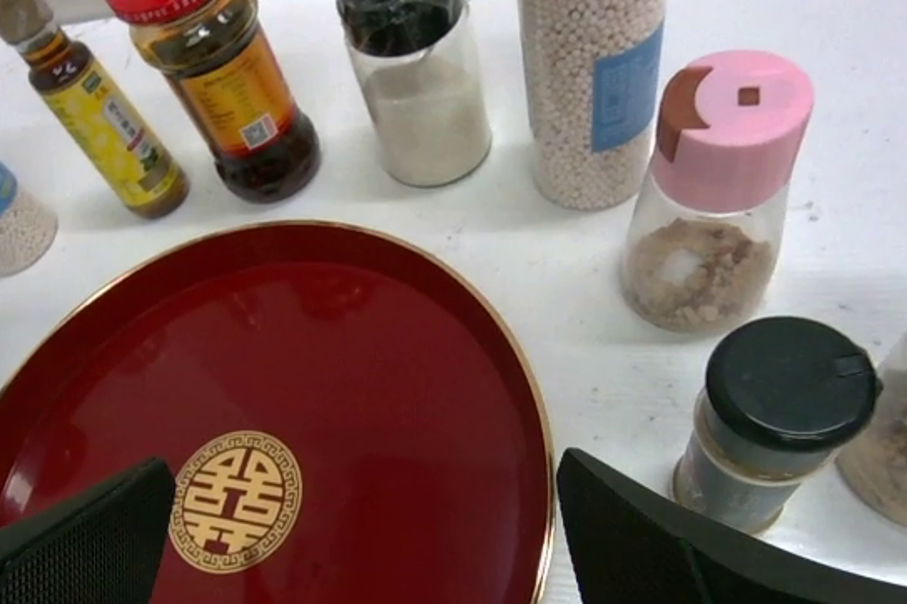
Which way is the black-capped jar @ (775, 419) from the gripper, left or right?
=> Right.
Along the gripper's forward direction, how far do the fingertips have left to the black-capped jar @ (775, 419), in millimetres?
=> 20 mm.
